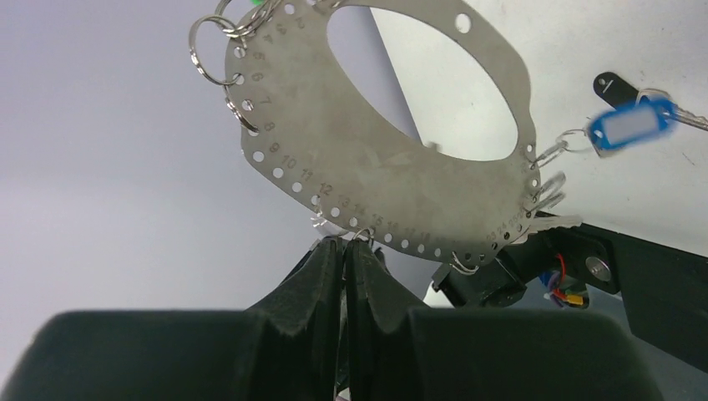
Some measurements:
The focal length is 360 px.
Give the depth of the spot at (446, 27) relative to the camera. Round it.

About 15 cm

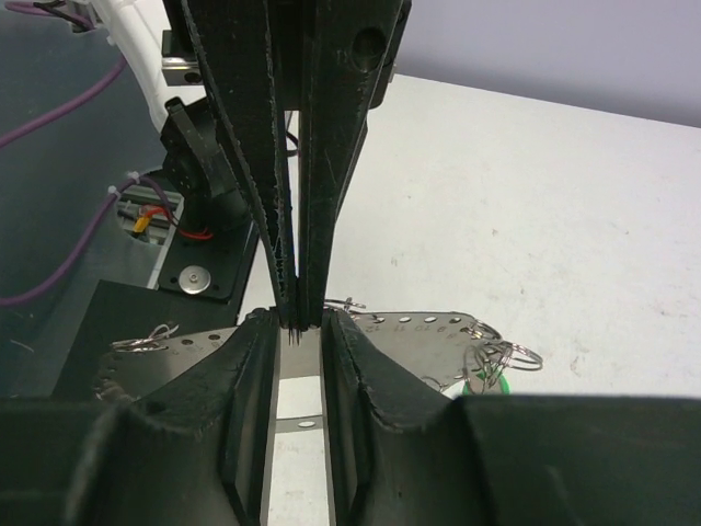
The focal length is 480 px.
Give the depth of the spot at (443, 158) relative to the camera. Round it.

About 57 cm

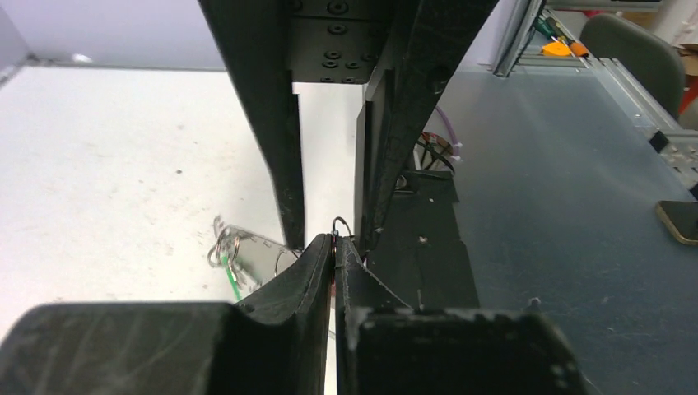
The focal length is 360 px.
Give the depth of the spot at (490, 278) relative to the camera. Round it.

About 45 cm

